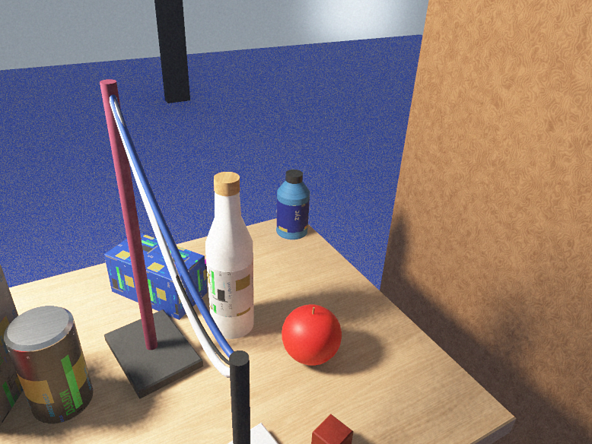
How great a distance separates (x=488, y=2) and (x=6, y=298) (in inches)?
31.47

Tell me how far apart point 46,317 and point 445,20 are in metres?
0.778

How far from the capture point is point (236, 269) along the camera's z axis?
597 millimetres

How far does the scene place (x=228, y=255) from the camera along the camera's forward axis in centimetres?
58.4

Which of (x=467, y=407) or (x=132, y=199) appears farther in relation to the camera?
(x=467, y=407)

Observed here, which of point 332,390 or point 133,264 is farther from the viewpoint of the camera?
point 332,390

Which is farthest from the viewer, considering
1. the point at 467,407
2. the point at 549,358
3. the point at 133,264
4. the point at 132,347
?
the point at 549,358

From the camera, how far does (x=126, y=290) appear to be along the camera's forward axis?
0.709 metres

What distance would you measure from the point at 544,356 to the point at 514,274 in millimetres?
150

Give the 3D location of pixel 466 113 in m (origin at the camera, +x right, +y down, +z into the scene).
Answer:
(0.304, -0.193, 0.860)

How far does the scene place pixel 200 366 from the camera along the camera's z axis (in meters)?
0.610

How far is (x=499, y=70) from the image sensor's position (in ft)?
2.565

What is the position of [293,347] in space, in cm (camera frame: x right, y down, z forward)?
(-0.3, 15.4, 59.3)

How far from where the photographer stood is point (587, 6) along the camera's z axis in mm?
643

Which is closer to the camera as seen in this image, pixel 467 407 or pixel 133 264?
pixel 133 264

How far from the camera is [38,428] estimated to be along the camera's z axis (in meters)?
0.533

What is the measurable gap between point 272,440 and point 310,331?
0.129 m

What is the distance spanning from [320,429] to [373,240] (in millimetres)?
1643

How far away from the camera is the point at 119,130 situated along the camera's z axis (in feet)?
1.463

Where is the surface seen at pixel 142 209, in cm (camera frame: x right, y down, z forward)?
(-72.2, -5.9, 226.4)

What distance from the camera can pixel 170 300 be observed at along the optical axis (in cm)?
67.1

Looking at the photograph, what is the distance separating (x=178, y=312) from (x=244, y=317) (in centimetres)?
10.0

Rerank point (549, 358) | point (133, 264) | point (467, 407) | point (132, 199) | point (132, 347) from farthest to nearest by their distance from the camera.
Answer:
point (549, 358), point (132, 347), point (467, 407), point (133, 264), point (132, 199)
